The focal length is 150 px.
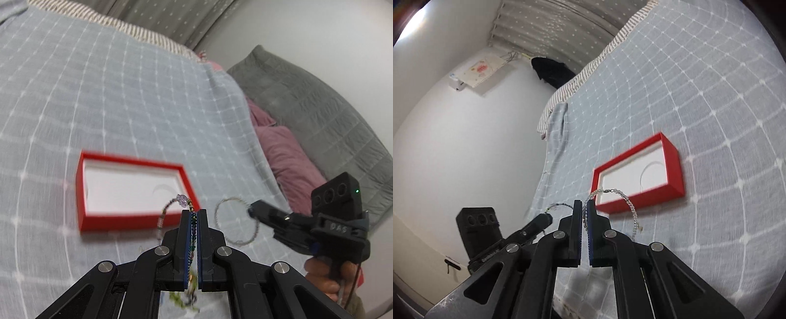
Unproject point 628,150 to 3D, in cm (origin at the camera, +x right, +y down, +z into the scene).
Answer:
(8.0, -2.8, 27.2)

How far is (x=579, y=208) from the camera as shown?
0.108 m

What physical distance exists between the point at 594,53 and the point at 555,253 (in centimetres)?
267.3

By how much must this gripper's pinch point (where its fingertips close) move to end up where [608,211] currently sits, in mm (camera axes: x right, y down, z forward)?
(46, 56, 171)

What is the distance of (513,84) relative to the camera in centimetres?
198.0

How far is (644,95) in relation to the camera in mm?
426

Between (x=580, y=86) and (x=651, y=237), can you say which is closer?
(x=651, y=237)

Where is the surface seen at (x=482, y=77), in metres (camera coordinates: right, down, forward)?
(-1.504, -1.291, 1.527)

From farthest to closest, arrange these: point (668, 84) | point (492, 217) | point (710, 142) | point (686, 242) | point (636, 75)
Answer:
point (636, 75) → point (668, 84) → point (492, 217) → point (710, 142) → point (686, 242)

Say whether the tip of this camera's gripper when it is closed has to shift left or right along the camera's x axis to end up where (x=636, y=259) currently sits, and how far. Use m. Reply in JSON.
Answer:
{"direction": "right", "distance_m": 0.023}

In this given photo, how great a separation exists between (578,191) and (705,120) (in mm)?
421

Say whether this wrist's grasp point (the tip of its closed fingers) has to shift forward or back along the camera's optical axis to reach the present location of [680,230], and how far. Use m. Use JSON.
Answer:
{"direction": "forward", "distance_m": 0.038}

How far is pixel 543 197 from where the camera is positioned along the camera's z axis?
81.2cm

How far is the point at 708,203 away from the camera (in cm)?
14.8

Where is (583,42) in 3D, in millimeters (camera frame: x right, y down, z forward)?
(-37, -1949, 1793)

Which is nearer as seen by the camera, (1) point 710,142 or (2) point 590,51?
(1) point 710,142

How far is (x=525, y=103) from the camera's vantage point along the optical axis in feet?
6.798

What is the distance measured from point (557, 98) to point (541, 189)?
28.26 inches

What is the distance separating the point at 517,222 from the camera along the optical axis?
1.550 meters

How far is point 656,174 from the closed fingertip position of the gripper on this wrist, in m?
0.145

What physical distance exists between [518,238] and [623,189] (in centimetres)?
19.3

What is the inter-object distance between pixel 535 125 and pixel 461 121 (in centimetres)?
110.4

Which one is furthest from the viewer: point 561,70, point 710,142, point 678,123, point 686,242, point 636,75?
point 561,70

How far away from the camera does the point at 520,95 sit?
2.038 meters

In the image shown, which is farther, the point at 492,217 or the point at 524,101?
the point at 524,101

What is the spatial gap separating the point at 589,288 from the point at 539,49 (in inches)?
121.40

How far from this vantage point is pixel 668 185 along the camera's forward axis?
172 millimetres
